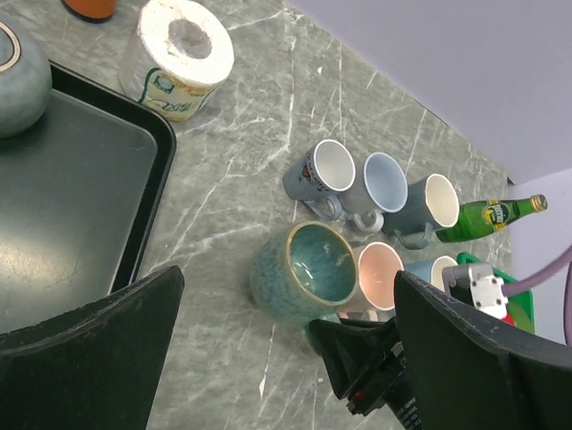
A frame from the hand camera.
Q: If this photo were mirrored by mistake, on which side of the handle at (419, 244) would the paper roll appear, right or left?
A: Right.
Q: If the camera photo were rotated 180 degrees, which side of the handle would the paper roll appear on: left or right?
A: Right.
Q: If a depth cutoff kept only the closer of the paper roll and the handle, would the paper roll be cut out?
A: No.
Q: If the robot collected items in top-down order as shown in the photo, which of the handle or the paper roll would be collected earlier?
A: The paper roll.
